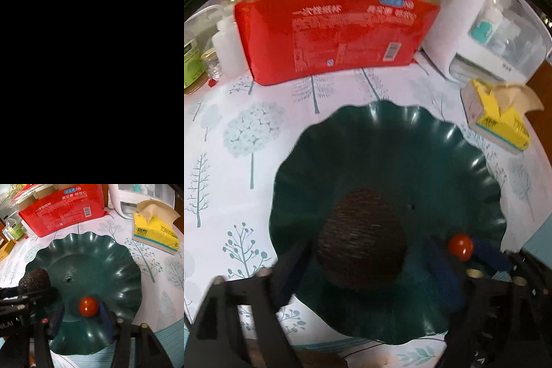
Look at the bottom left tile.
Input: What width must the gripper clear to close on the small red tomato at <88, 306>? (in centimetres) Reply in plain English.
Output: The physical width of the small red tomato at <88, 306> comes out to 2.7cm.
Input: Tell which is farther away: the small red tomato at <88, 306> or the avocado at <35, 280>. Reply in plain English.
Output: Of the small red tomato at <88, 306> and the avocado at <35, 280>, the one farther from the camera is the avocado.
